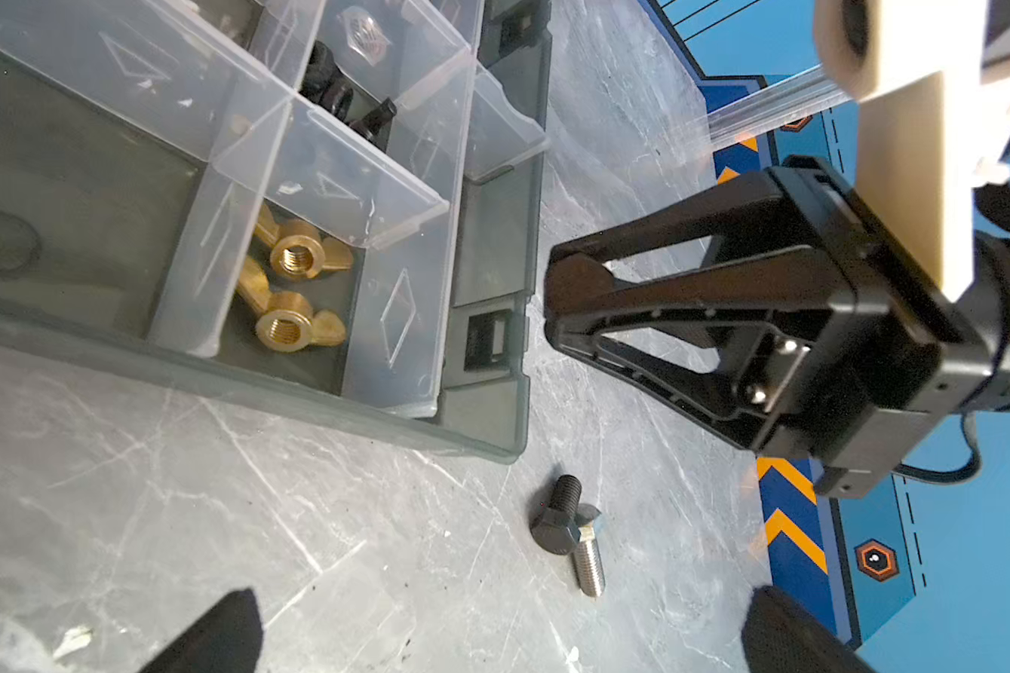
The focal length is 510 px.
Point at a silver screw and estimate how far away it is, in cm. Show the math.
Position in the image: (586, 552)
Edges: (583, 504), (589, 596)
Span in pixels = sqrt((589 - 583)**2 + (596 - 504)**2) = 92 px
Real span ~ 5.6 cm
Depth = focal length * real span / span in pixels = 510 * 5.6 / 92 = 31.0 cm
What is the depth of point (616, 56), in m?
0.509
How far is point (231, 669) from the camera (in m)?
0.085
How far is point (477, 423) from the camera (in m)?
0.229
